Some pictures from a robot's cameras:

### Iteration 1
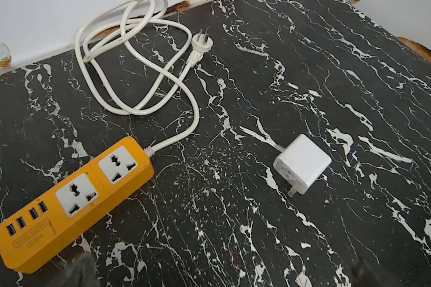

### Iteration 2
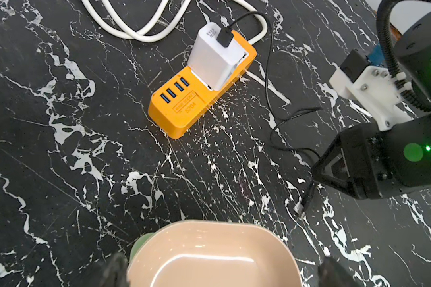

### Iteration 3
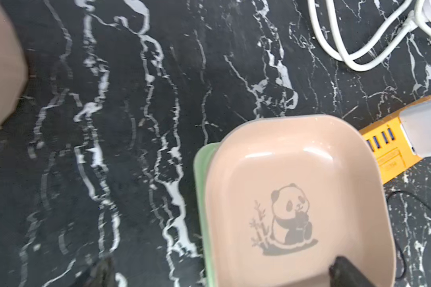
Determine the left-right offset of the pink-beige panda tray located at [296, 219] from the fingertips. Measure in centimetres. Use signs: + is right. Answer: 6.1
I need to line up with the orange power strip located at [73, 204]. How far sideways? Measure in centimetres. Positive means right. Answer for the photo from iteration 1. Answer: -15.6
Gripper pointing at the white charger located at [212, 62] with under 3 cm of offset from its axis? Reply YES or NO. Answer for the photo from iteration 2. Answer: YES
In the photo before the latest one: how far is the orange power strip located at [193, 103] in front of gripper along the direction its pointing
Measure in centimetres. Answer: 21.0
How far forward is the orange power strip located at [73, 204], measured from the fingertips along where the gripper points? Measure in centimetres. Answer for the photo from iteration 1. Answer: 14.8
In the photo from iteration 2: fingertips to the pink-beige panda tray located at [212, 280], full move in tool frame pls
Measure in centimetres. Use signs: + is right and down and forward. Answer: [-0.9, 12.9, 8.3]
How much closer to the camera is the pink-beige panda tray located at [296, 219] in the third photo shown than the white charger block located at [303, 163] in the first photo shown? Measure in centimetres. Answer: 9.8
